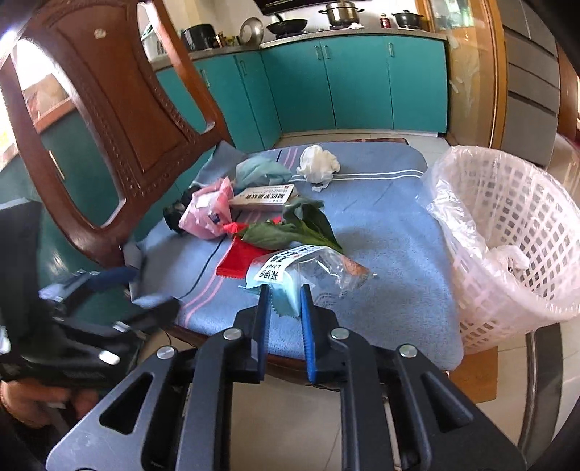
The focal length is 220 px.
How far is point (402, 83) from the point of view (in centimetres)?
106.2

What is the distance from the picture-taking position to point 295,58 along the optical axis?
114.9 centimetres

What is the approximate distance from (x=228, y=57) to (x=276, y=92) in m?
0.547

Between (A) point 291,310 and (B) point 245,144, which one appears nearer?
(A) point 291,310

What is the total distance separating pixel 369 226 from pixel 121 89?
0.434 m

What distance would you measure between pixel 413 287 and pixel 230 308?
0.571 ft

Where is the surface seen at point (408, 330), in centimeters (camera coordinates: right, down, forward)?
(9.6, 7.6, 14.6)

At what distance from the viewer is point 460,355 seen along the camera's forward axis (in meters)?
0.117

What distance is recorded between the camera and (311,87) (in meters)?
1.289

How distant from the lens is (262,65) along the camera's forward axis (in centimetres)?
121.6

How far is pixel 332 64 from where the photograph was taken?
112.2 centimetres

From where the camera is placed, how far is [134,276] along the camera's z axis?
199 millimetres

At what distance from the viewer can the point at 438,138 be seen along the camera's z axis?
1.233m

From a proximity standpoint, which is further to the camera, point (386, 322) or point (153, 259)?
point (153, 259)

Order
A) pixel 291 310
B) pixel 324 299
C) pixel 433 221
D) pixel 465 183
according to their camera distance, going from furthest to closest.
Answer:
pixel 465 183
pixel 433 221
pixel 324 299
pixel 291 310

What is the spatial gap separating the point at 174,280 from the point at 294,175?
246 mm

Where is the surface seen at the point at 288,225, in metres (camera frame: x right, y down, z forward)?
(0.001, -0.009, 0.196)
